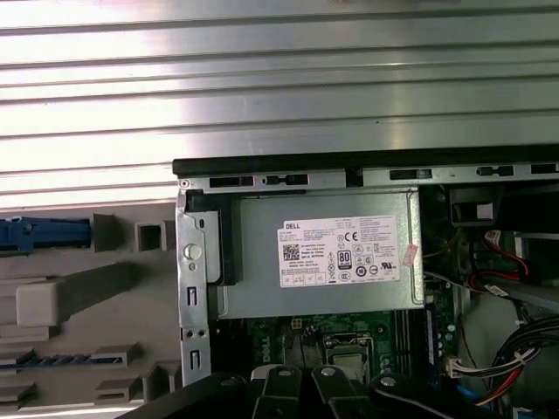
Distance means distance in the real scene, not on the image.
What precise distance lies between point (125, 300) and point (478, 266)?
382mm

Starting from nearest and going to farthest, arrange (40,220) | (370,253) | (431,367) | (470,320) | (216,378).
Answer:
(216,378) < (370,253) < (40,220) < (431,367) < (470,320)

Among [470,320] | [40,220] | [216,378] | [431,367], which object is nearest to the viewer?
[216,378]

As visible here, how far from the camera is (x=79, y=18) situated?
0.38 m

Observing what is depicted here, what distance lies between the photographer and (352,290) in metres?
0.22

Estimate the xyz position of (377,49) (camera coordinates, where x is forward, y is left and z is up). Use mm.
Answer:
(388, -111, 186)

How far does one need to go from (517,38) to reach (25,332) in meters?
0.63

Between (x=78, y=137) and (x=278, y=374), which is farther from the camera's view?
(x=78, y=137)

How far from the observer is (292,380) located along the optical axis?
0.11m

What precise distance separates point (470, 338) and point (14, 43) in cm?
59.5

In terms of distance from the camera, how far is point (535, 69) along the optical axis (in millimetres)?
391

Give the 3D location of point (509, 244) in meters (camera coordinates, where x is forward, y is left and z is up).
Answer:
(0.310, -0.208, -0.029)

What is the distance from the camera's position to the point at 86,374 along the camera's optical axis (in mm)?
362

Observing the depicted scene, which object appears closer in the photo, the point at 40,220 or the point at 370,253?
the point at 370,253

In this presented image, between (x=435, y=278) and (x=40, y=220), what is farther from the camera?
(x=435, y=278)

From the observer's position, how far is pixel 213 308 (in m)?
0.22

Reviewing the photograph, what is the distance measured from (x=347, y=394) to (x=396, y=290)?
0.14 meters

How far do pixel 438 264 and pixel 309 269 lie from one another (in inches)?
8.39

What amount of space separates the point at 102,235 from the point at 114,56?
20.0 cm

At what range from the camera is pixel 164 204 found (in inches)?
14.67

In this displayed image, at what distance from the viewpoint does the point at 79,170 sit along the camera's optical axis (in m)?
0.38

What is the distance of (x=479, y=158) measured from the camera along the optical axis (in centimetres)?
21.4

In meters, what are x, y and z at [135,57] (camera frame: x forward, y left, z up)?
(0.382, 0.160, 0.174)
